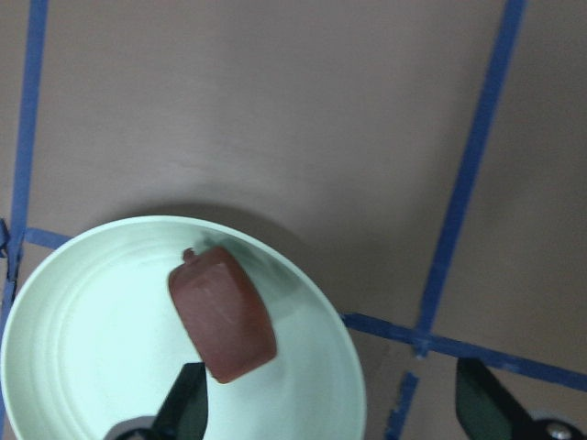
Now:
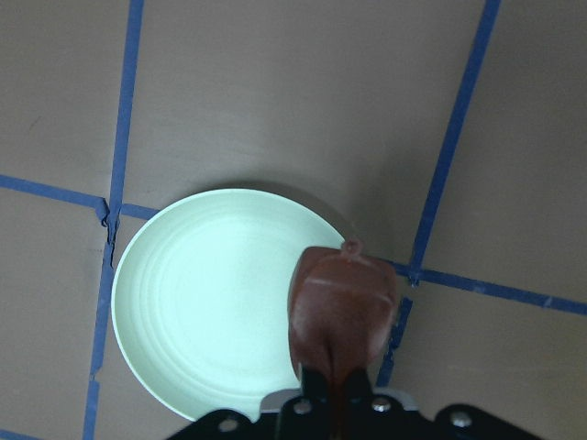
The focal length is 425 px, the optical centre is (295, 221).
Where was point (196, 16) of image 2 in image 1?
out of view
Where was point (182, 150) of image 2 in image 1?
[105, 159]
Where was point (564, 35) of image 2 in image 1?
out of view
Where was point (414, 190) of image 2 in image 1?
[424, 226]
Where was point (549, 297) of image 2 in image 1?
out of view
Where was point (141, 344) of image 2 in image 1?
[46, 418]
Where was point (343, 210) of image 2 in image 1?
[324, 250]
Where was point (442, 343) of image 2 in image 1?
[456, 436]
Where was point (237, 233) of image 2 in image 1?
hidden
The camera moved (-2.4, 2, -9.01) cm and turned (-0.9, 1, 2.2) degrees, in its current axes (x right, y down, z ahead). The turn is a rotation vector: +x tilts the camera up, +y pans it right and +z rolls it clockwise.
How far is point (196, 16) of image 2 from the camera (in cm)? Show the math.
In image 1: out of view, so can't triangulate
Estimated depth ≈ 29.9 cm
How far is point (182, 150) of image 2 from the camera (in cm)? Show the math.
In image 1: (105, 159)
Lens distortion: small
With the camera's turn undone = (105, 159) rotated by (0.9, -1, -2.2) degrees = (93, 159)
Disparity in x = 93 - 182 = -89 px
Pixels from centre = 93 - 295 = -202 px
Depth = (focal length × move right - pixels from centre × move ahead) / disparity = (425 × (-2.4) - (-202) × (-9.01)) / (-89) = (-1020 - 1820.02) / (-89) = -2840.02 / (-89) = 31.9 cm
